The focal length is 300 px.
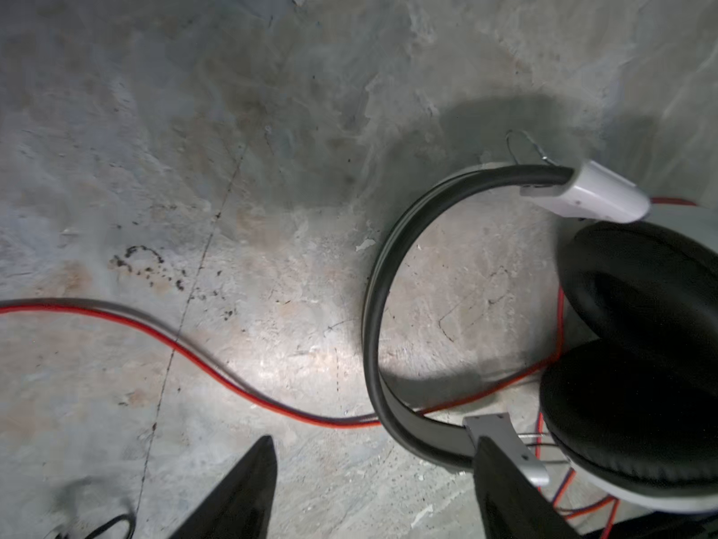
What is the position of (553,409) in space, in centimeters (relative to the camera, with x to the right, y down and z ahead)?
(11.9, 8.0, 17.7)

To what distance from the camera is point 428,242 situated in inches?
6.84

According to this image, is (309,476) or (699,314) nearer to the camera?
(699,314)

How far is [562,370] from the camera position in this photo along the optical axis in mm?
196

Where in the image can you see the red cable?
(345, 422)

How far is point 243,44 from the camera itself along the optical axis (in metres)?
0.136

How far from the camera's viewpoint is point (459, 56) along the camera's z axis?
15.3cm

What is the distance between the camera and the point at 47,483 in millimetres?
164

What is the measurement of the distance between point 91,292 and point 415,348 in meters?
0.170

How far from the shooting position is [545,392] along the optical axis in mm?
190

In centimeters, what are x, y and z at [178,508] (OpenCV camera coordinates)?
(-10.8, 13.4, 18.3)

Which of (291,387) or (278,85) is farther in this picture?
(291,387)

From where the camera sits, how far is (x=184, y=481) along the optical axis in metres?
0.180

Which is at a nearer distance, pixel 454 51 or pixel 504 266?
pixel 454 51

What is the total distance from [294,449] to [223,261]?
11.7 centimetres

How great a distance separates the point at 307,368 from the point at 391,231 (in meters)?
0.089

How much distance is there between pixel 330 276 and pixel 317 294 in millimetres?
12

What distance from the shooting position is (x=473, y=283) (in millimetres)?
186
